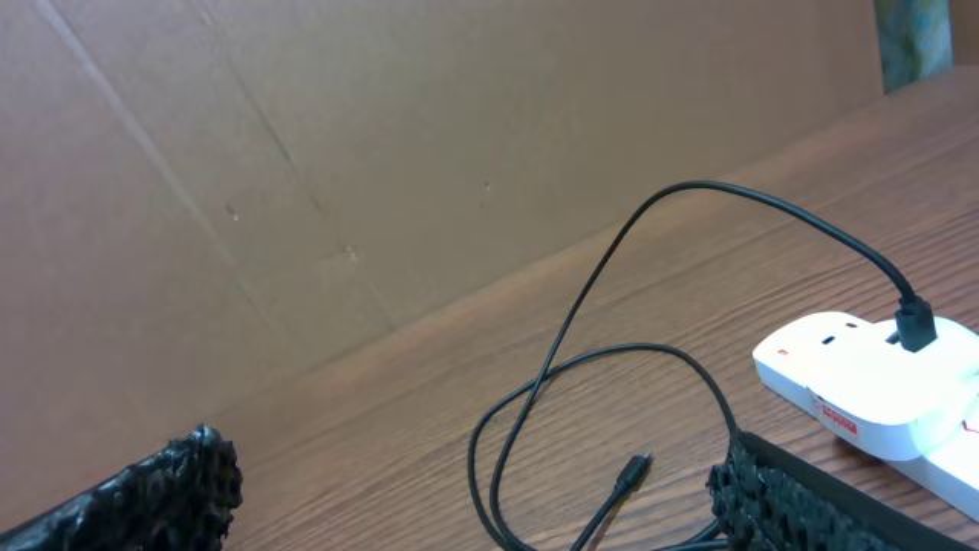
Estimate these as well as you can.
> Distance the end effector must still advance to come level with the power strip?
0.106 meters forward.
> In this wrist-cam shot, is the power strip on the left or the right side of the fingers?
right
